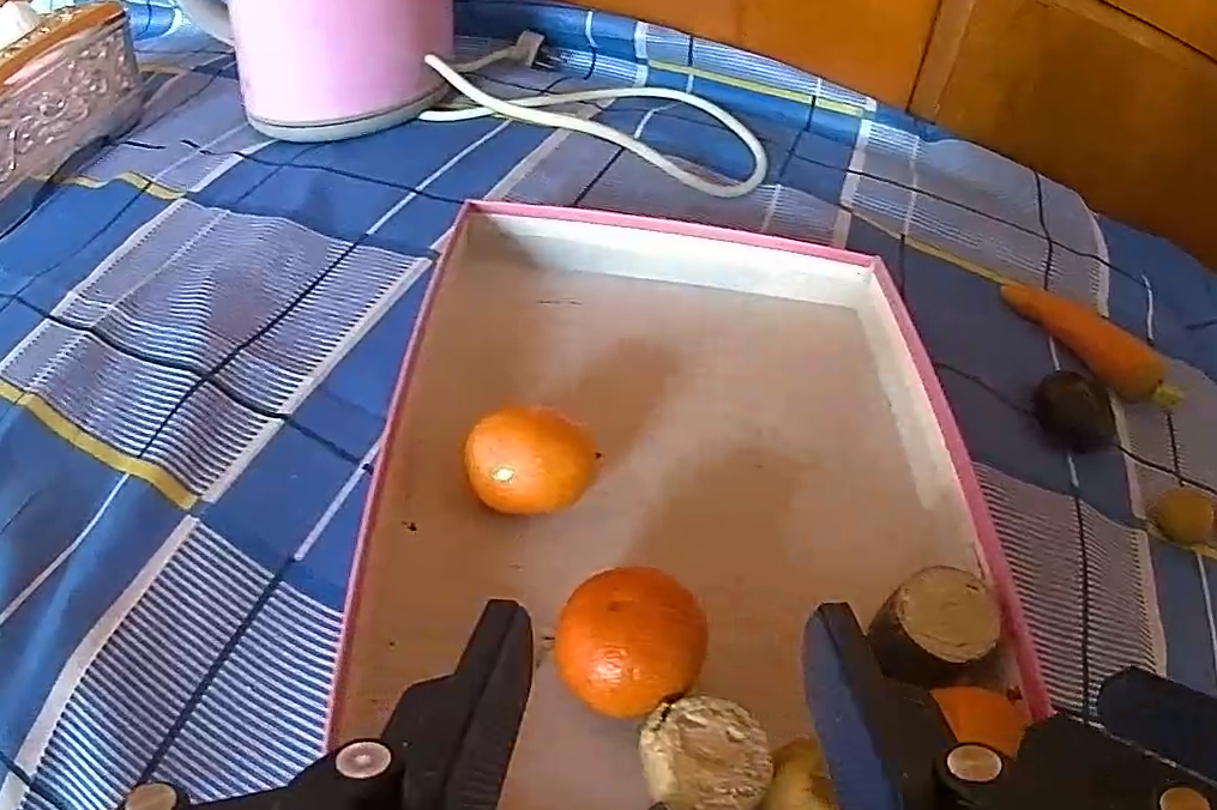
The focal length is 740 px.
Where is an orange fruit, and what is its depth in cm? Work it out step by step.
Position in the image: (633, 636)
Endpoints: (560, 677), (697, 602)
Span in pixels = sqrt((697 - 560)**2 + (677 - 602)**2) = 156 px
Real span ~ 3.9 cm
Distance from the camera = focal length * real span / span in pixels = 740 * 3.9 / 156 = 18.5 cm
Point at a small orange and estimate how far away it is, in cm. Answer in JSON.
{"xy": [986, 718], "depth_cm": 17.1}
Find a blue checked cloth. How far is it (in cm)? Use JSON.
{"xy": [47, 485], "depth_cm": 19.7}
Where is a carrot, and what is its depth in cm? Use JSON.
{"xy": [1120, 361], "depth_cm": 33.3}
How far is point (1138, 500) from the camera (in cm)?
29.1
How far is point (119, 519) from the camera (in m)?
0.195
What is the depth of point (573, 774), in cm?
17.4
